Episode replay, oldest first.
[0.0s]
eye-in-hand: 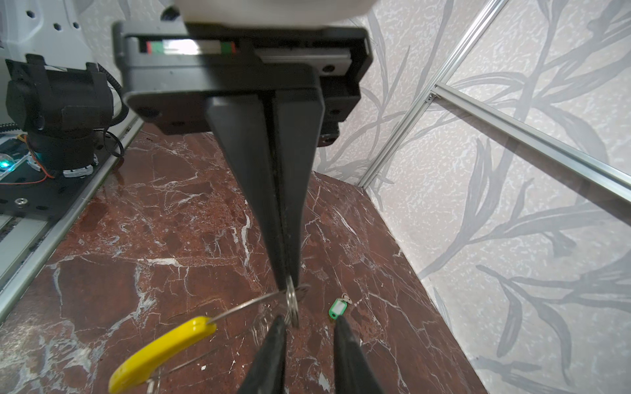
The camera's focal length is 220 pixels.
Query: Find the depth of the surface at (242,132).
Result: 3.3 in.
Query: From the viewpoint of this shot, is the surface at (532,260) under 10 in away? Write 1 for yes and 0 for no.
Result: 0
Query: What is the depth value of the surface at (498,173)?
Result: 21.1 in.
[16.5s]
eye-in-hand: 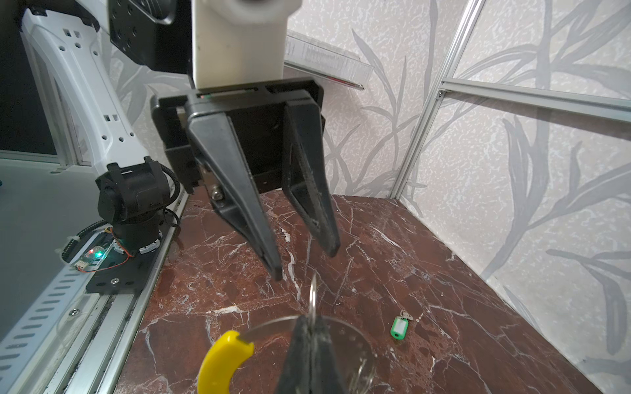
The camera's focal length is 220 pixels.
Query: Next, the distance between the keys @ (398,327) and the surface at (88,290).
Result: 18.9 in.
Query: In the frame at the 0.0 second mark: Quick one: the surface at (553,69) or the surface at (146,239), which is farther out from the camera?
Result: The surface at (553,69).
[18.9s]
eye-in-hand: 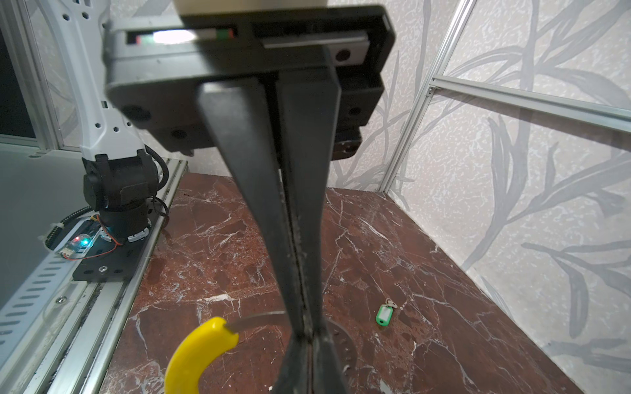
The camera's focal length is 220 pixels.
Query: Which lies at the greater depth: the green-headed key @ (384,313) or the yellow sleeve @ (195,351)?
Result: The green-headed key.
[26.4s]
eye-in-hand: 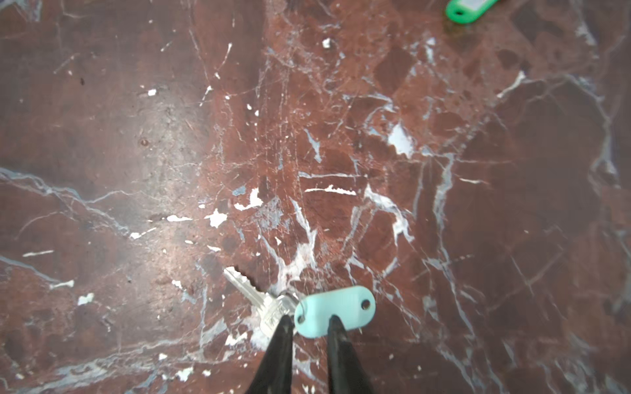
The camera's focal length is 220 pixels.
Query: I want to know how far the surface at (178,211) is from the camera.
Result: 5.2 in.
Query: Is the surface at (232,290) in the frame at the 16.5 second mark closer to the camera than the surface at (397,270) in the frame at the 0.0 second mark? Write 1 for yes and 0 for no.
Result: 1
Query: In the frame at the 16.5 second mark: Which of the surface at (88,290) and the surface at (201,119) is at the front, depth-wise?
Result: The surface at (201,119).
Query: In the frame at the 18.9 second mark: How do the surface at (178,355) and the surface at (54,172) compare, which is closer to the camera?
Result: The surface at (178,355).
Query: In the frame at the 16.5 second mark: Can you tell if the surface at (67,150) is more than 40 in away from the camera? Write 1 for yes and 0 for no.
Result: 0
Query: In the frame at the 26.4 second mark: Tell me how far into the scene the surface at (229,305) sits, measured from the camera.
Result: 5.1 in.
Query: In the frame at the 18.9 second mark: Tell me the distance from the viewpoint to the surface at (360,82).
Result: 3.8 in.
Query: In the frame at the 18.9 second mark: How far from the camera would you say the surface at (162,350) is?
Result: 10.9 in.
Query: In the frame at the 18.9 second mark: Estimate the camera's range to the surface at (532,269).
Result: 19.0 in.
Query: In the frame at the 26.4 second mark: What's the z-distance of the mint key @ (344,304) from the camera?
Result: 5.2 in.
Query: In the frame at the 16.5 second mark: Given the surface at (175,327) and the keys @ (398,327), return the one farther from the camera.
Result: The keys @ (398,327).
